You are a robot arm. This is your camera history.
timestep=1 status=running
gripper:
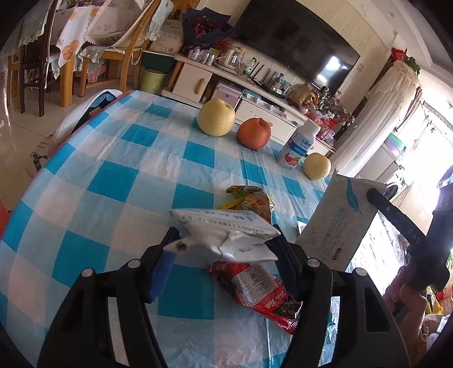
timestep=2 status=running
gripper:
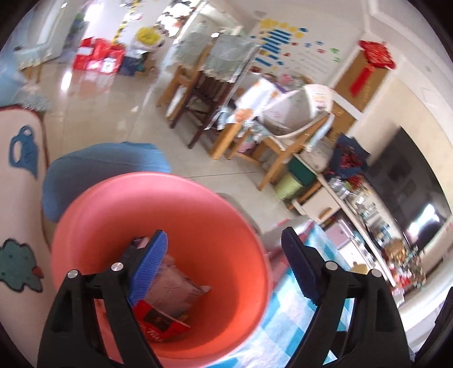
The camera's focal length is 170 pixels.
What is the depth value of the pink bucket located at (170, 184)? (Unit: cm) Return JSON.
{"value_cm": 21.7}
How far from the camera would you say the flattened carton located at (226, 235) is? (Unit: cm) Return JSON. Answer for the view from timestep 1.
{"value_cm": 9.3}
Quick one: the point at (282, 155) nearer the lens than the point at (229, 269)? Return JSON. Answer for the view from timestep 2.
{"value": false}
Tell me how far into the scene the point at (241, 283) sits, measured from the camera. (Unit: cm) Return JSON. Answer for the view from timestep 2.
{"value_cm": 19.5}
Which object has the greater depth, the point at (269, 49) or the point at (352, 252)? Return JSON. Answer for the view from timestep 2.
{"value": "point at (269, 49)"}
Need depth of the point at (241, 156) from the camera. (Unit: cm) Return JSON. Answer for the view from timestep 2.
{"value_cm": 179.2}
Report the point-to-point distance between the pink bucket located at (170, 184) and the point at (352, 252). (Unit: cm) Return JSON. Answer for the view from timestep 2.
{"value_cm": 165.7}
